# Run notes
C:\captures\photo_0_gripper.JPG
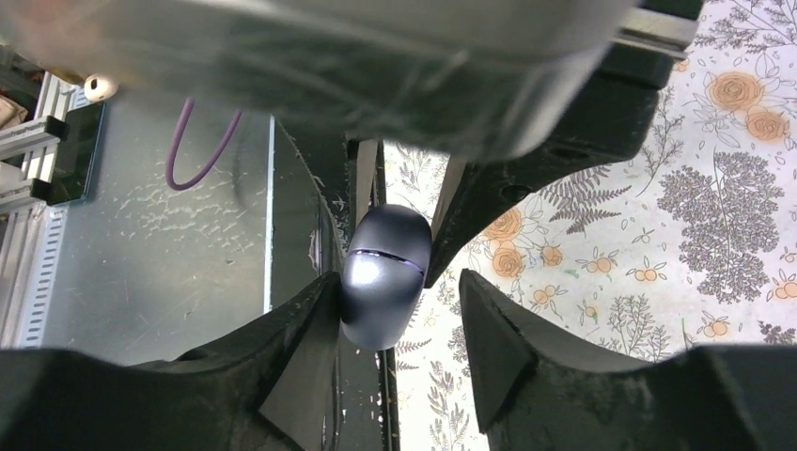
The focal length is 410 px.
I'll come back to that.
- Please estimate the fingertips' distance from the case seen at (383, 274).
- ~22 mm.
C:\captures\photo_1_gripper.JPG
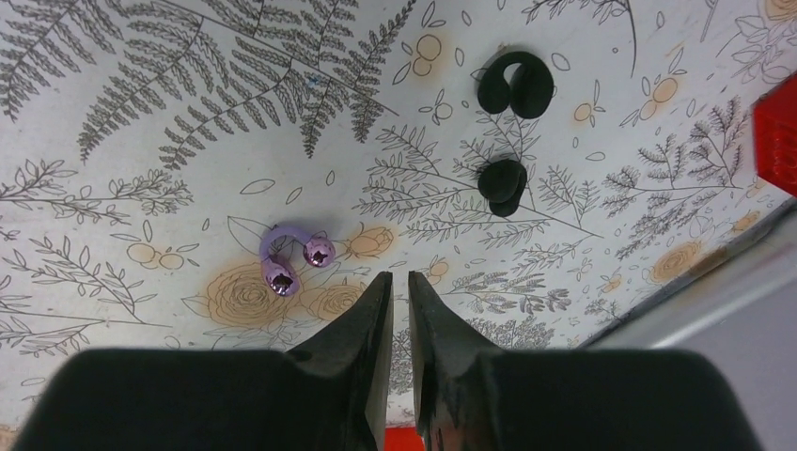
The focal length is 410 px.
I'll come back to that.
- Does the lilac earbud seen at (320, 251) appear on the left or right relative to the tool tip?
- Left.
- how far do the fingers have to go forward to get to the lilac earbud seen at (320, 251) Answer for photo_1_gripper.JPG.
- ~19 mm.
